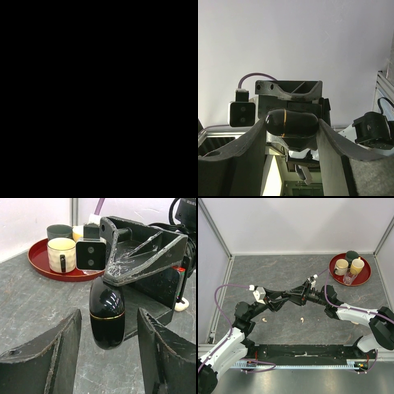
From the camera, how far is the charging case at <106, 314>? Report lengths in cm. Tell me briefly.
Along the camera's viewing axis, the charging case at <106, 314> is 12.4 cm out.

